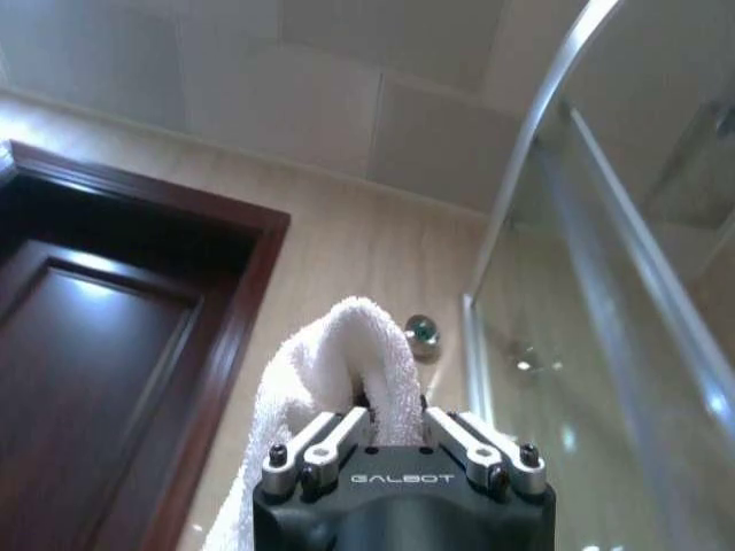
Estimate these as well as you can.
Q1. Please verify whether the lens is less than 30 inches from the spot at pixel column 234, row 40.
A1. no

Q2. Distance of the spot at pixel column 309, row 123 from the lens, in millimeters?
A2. 1172 millimeters

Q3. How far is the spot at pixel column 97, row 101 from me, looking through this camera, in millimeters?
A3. 1214 millimeters

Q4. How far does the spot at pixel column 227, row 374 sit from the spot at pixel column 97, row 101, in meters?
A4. 0.944 meters

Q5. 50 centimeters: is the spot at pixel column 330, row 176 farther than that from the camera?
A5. yes

